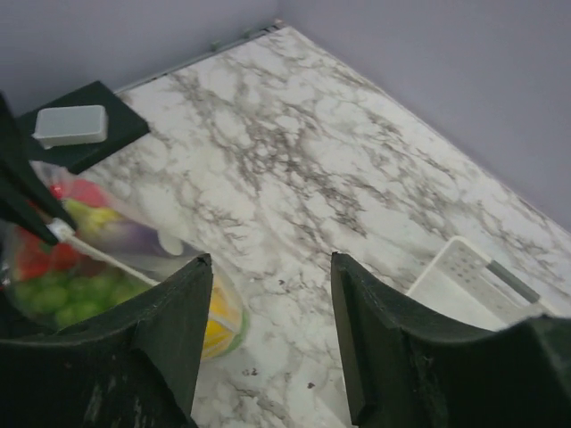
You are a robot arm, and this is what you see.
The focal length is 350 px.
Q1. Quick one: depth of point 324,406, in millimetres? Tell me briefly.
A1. The z-distance from the camera to point 324,406 is 465 millimetres.

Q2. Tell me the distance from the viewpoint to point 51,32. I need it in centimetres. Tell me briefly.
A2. Point 51,32 lies at roughly 60.6 centimetres from the camera.

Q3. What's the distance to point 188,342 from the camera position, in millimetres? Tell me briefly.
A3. Measured from the camera, point 188,342 is 109 millimetres away.

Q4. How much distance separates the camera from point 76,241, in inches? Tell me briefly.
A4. The camera is separated from point 76,241 by 8.9 inches.

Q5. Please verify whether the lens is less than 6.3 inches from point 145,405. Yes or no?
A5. Yes

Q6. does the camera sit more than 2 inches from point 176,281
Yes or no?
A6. Yes

